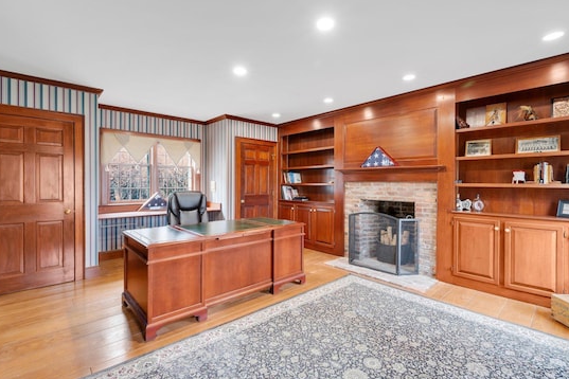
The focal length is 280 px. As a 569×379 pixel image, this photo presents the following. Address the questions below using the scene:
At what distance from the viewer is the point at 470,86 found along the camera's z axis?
11.0 feet

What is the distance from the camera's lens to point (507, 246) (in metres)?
3.12

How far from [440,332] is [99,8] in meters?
3.74

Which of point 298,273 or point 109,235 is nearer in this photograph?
point 298,273

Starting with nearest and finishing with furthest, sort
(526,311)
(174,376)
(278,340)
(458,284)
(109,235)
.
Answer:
(174,376) < (278,340) < (526,311) < (458,284) < (109,235)

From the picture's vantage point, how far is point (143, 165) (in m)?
5.26

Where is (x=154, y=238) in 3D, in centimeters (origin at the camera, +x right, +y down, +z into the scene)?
(-116, 44, 256)

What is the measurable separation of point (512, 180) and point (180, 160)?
5.33 m

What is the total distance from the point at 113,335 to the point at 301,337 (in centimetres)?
160

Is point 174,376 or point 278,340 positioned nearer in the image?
point 174,376

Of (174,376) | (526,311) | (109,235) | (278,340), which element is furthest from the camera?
(109,235)

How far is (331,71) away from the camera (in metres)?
3.20

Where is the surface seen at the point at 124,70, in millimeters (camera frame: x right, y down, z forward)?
(-1805, -1349, 3229)

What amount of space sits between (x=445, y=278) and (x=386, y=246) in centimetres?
93

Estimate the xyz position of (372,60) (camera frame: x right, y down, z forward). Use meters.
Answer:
(0.91, -1.34, 2.90)

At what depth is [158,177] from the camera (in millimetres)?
5394

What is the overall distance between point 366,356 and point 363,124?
134 inches

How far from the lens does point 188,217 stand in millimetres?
4081

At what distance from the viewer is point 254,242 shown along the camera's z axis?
316 centimetres

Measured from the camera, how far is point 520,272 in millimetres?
3031

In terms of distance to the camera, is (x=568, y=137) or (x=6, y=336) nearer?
(x=6, y=336)

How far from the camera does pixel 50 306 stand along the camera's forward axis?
9.98 ft

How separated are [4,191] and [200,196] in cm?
218
